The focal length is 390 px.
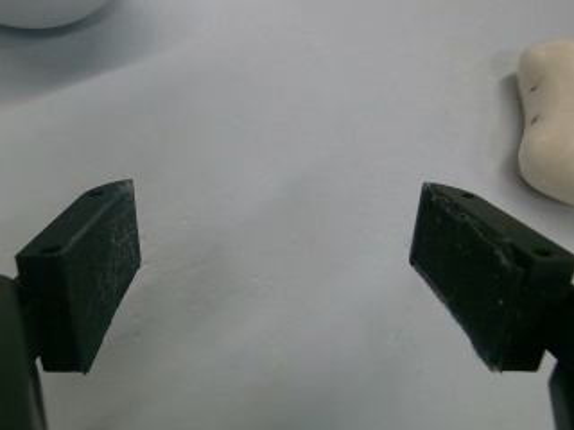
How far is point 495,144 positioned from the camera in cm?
20.6

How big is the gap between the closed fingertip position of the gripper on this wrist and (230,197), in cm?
4.8

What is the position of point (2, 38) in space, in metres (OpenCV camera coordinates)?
(-0.121, -0.076, 0.154)

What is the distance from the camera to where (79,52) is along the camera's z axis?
0.162 meters

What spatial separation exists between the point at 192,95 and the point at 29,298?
0.400 ft

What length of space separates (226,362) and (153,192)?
0.068 meters

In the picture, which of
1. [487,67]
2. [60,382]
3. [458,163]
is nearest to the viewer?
[60,382]

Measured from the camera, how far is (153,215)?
5.57 inches

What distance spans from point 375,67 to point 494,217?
0.462ft

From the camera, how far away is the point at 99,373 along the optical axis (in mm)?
116

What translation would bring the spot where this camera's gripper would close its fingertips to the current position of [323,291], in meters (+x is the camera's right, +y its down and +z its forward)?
(0.019, 0.033, 0.040)

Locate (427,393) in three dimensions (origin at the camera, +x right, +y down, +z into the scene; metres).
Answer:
(0.050, 0.063, 0.143)

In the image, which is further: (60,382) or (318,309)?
(318,309)

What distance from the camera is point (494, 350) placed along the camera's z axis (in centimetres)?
8.1

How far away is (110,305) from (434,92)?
0.191 m

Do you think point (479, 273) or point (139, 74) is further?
point (139, 74)

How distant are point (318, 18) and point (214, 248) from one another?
5.61 inches

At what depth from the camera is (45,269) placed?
0.066 metres

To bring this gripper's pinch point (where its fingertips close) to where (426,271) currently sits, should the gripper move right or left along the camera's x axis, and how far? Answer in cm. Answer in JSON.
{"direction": "right", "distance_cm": 4.0}

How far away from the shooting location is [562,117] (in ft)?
0.605

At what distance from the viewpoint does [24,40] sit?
0.157 meters

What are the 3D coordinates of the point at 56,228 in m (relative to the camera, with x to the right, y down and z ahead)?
(-0.047, 0.003, 0.075)

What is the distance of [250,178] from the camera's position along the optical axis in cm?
15.9

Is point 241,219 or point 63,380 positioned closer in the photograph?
point 63,380

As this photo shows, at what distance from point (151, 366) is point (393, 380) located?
8.4 cm

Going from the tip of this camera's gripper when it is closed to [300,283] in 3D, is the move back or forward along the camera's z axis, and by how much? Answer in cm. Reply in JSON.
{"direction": "forward", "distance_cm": 3.9}

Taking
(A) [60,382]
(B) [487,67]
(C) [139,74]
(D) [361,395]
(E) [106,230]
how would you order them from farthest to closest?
(B) [487,67]
(C) [139,74]
(D) [361,395]
(A) [60,382]
(E) [106,230]
